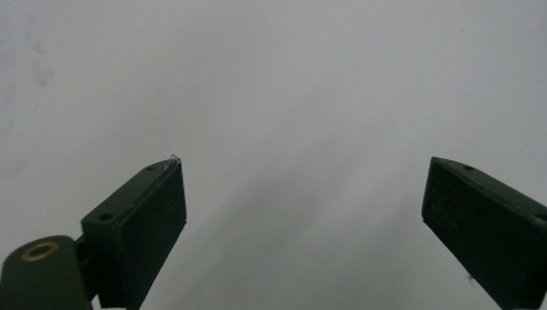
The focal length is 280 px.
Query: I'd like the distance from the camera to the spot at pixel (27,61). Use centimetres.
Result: 17.1 centimetres
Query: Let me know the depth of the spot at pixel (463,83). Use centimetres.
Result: 15.3 centimetres
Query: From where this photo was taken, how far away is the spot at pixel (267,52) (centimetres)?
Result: 16.4 centimetres
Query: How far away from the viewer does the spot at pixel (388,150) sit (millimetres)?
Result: 145 millimetres
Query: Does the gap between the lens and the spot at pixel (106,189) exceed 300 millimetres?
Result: no
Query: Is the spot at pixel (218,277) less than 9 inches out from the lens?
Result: yes
